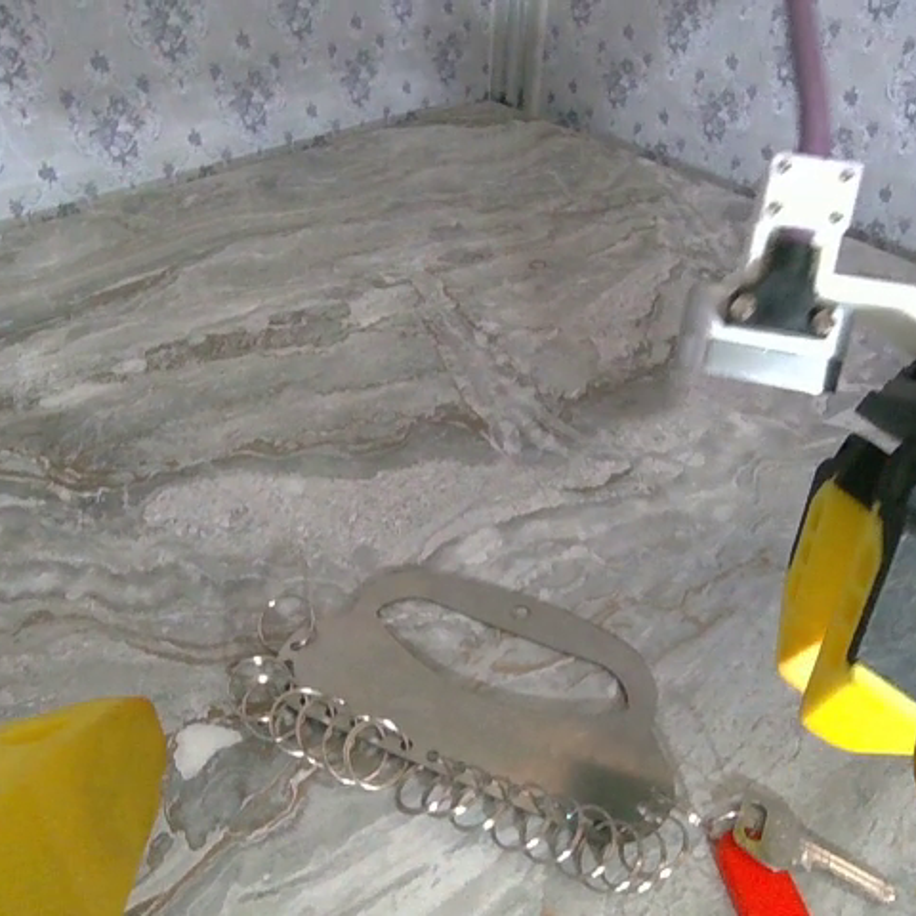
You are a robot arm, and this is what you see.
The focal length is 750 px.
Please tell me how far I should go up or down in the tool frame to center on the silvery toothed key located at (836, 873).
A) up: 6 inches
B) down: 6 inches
B) down: 6 inches
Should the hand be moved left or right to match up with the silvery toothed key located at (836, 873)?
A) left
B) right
B) right
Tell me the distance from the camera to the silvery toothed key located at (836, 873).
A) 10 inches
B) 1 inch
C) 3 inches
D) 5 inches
A) 10 inches
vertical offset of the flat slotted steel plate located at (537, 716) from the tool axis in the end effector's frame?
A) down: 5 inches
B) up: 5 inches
A) down: 5 inches
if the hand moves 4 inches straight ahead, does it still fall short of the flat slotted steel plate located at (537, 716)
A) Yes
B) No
A) Yes
